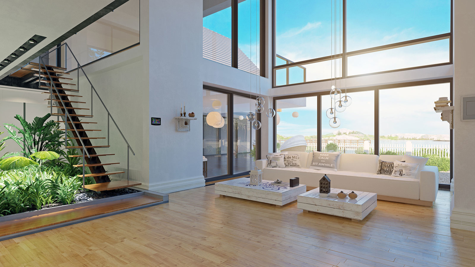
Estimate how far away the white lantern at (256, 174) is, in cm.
498.4
